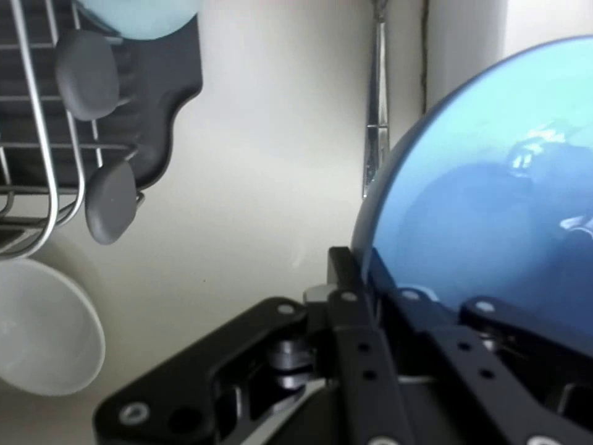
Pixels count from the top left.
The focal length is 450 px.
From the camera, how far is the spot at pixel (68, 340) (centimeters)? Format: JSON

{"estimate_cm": 39.4}

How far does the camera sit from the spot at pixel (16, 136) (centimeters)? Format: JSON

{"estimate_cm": 30.1}

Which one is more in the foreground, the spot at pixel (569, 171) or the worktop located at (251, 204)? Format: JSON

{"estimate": "spot at pixel (569, 171)"}

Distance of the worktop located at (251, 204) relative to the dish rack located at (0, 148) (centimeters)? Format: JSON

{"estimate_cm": 17.6}

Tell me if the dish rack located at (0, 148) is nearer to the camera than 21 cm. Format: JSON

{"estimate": false}

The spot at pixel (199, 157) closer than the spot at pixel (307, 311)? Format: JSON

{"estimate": false}

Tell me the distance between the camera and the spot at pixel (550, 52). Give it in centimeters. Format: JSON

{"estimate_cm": 14.3}

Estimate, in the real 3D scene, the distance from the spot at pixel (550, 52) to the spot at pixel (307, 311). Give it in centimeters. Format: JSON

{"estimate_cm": 10.8}

